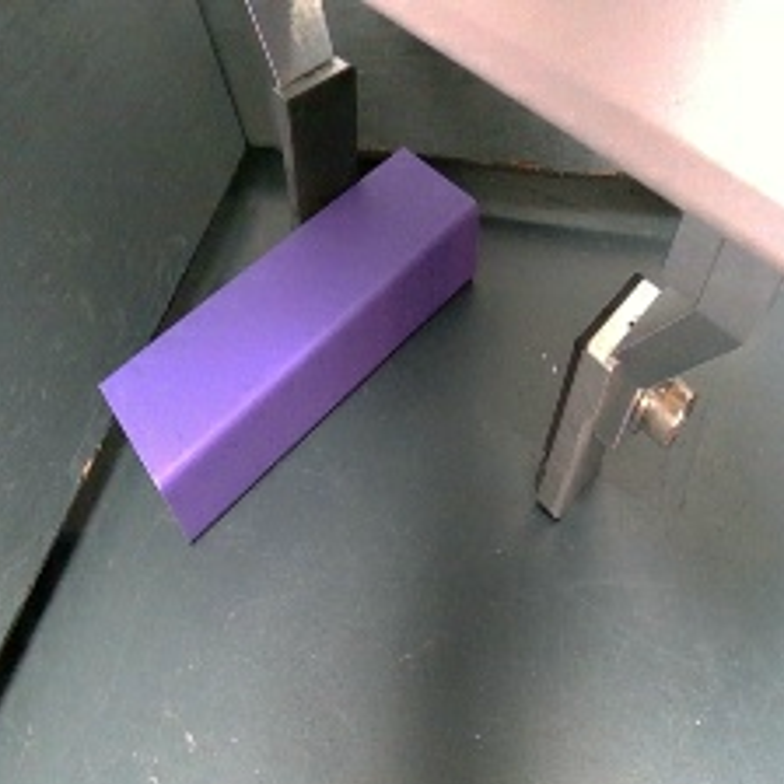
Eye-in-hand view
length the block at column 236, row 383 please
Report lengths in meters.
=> 0.099 m
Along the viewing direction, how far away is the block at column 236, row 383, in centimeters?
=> 12.8 cm
